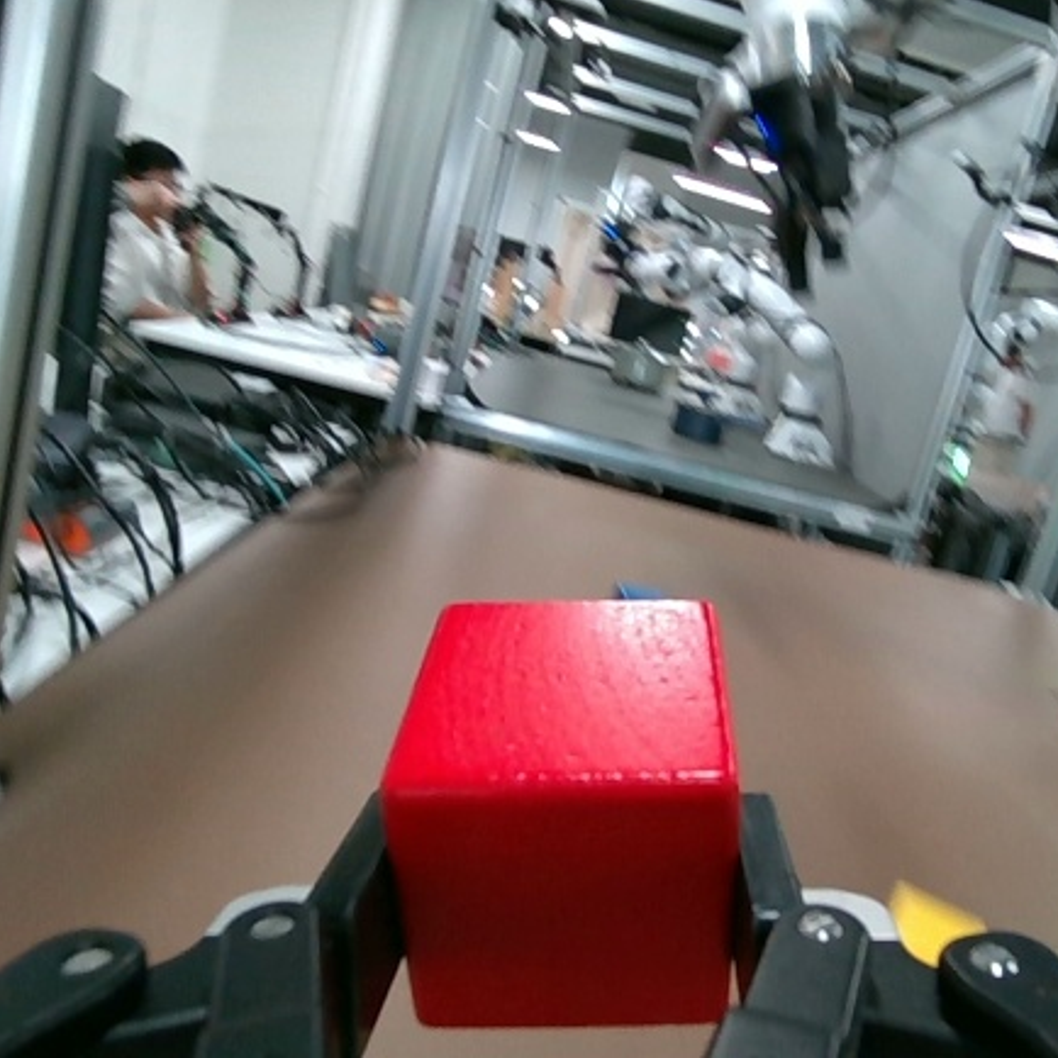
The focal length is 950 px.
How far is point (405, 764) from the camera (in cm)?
12.7
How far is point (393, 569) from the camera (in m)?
0.954
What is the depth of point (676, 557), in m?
1.325
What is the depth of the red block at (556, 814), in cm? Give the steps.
Real size ≈ 4.7 cm
Endpoints: (383, 814), (737, 814)
Size in pixels = 737 − 383 = 354 px
Depth = focal length × real size ÷ size in pixels = 950 × 4.7 ÷ 354 = 12.6 cm
